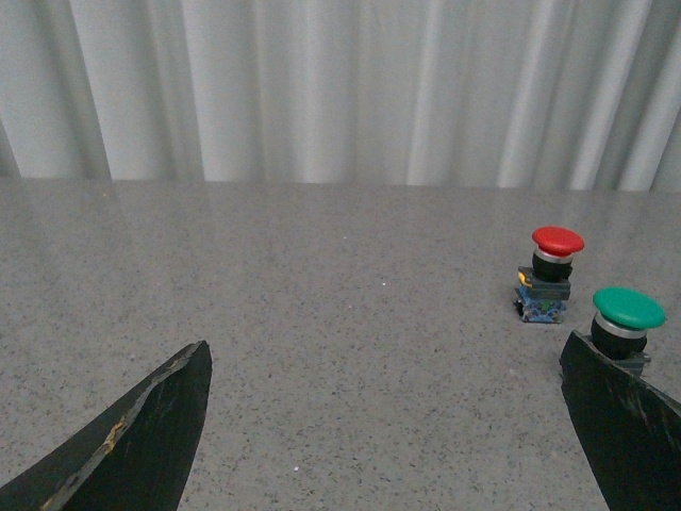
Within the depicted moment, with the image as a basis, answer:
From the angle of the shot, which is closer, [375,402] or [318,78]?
[375,402]

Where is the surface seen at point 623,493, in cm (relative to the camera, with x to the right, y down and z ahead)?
(5.4, 4.5, 8.1)

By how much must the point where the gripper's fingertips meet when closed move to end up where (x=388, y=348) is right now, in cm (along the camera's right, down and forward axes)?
(2.9, 4.6, 23.1)

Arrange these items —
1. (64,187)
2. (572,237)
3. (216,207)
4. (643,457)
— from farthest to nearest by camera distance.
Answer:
(64,187)
(216,207)
(572,237)
(643,457)

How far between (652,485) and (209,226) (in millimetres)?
510

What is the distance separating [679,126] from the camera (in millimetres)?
623

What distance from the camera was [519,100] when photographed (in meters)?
0.604

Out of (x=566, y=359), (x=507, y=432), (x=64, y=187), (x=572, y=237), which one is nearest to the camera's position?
(x=566, y=359)

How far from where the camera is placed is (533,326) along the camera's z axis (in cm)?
35.8

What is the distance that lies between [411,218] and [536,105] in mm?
260

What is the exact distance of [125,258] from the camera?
1.496ft

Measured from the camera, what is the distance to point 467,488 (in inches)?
9.15

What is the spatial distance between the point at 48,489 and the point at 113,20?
0.686 m

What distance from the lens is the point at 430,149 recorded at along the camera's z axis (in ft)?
2.100

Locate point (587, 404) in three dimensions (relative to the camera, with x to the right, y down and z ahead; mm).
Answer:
(53, 30, 90)

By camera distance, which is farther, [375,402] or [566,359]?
[375,402]

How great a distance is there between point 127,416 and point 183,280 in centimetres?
36.6

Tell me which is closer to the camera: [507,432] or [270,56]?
[507,432]

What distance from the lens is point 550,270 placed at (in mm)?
338

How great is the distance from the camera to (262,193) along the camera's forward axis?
24.93 inches

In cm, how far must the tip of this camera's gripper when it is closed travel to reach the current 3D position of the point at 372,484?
16.7

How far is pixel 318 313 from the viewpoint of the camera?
14.60 inches

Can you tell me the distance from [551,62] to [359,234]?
14.58 inches

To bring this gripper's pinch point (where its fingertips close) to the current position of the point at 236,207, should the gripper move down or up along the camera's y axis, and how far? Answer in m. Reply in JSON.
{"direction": "up", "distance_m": 0.097}

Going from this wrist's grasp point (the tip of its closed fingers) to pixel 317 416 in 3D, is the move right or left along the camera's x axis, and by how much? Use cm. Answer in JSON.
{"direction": "left", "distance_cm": 2.3}

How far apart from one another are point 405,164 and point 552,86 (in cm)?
23.2

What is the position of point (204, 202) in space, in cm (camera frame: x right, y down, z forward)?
(-19.1, -8.3, 60.1)
